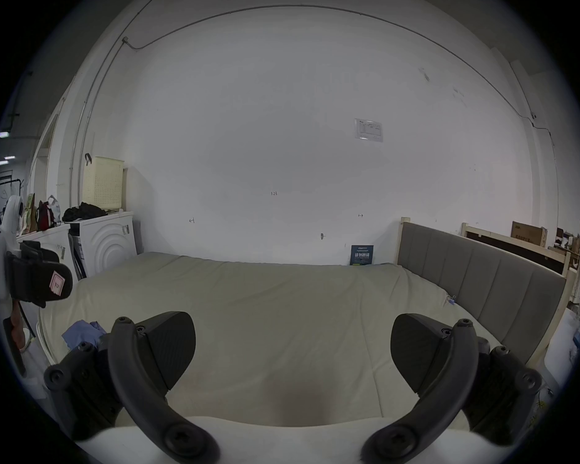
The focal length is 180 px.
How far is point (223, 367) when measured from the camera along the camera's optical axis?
0.356 metres

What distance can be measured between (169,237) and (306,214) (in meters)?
1.135

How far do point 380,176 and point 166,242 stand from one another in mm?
1797

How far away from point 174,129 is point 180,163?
0.329 meters

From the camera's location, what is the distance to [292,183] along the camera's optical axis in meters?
1.156

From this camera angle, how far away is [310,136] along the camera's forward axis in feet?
3.582

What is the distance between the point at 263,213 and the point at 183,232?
688 millimetres

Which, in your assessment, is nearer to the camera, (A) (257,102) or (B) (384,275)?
(B) (384,275)

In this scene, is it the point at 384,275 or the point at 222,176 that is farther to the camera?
the point at 222,176

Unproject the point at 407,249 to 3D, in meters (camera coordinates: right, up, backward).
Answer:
(0.780, -0.119, -0.996)

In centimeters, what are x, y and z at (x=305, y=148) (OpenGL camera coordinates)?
(10.3, 57.1, -110.9)

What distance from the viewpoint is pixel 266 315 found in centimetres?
60.2

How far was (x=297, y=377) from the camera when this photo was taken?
1.140 ft

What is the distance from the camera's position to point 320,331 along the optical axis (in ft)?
1.715

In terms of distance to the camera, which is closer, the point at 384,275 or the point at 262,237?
the point at 384,275

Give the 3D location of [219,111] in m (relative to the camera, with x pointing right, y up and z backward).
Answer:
(-0.542, 0.910, -1.060)

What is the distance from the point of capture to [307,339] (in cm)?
48.6

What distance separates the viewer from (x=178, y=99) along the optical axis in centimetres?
102.6

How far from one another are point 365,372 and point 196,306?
640 millimetres

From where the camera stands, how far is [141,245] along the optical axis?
4.199 feet

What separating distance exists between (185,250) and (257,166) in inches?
34.48
